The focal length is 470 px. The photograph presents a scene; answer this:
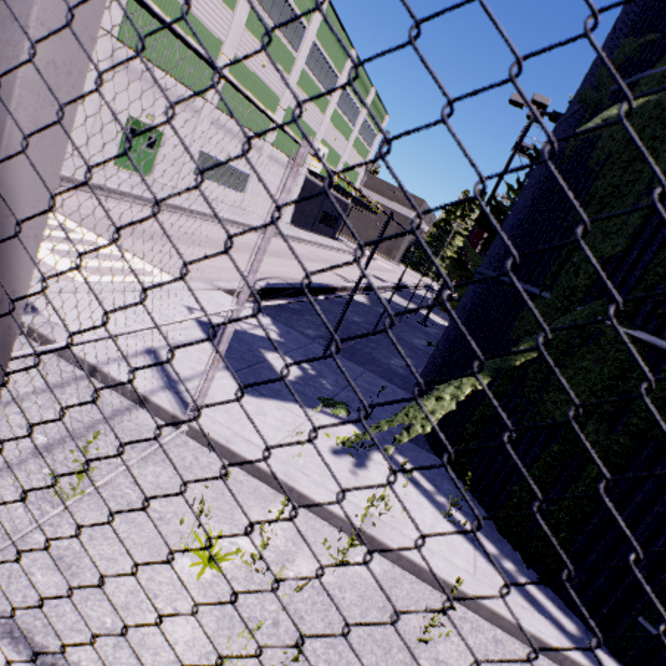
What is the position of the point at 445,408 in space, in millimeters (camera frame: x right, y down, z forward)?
(1286, 877, 5269)

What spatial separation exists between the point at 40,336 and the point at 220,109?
27142 millimetres

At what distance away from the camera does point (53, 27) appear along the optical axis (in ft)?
3.80

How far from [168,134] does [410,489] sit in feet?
85.7

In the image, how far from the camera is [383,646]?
3.41 meters

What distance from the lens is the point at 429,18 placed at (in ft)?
2.06

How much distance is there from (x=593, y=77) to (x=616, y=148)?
2.93m

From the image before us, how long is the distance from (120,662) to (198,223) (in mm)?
19595

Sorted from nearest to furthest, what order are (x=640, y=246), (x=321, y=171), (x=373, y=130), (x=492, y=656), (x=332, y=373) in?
(x=492, y=656)
(x=640, y=246)
(x=332, y=373)
(x=321, y=171)
(x=373, y=130)

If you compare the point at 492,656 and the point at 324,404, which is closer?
the point at 492,656

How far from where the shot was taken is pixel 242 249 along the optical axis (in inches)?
757

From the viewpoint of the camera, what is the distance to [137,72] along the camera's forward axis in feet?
75.2

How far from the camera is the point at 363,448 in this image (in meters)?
6.18

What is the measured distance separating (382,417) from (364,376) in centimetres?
183

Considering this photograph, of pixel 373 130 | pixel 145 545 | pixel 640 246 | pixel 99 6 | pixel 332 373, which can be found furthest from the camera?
pixel 373 130

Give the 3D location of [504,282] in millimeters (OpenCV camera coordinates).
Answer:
(2827, -803, 7766)

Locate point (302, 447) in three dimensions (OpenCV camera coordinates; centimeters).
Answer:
(-35, 137, 549)

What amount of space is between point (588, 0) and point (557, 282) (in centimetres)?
645

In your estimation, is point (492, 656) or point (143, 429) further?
point (143, 429)

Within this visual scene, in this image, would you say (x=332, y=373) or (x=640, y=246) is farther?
(x=332, y=373)

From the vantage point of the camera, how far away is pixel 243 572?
3.51 m

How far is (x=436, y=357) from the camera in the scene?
9.63m

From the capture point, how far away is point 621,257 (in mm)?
5589
